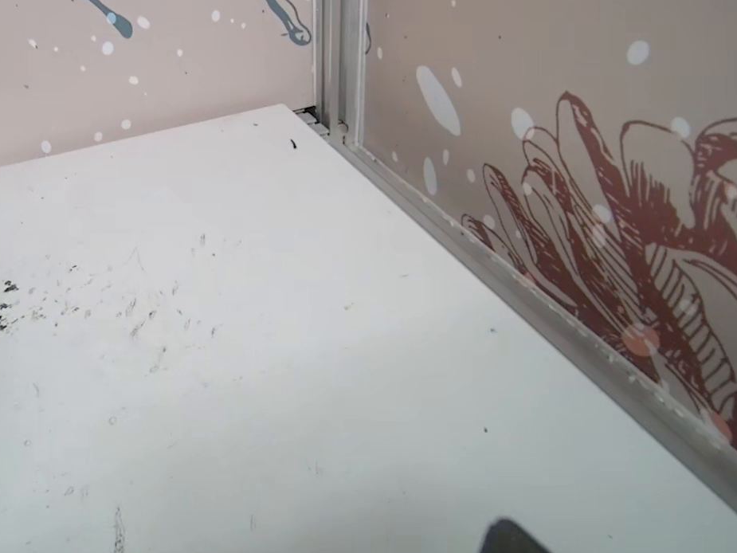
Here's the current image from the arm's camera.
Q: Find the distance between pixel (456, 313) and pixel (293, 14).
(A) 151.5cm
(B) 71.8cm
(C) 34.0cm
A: C
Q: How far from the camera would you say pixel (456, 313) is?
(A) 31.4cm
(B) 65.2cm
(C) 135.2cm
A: A
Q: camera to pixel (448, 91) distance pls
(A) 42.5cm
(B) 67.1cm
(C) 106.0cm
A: A
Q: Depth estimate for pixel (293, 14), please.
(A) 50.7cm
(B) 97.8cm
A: A
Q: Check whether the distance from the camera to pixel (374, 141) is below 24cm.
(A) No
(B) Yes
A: A
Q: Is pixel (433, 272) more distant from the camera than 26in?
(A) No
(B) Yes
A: A
